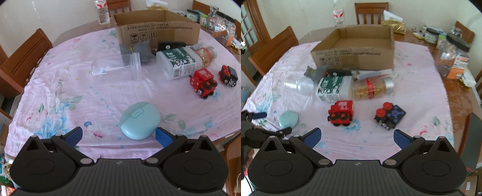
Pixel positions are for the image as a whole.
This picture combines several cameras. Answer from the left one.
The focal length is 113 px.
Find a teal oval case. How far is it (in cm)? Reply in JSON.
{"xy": [140, 120], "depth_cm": 14.4}
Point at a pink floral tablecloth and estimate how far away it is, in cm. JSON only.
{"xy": [75, 84], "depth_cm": 23.9}
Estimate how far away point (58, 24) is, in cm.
100.9
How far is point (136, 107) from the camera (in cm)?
15.7
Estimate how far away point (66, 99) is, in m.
0.217
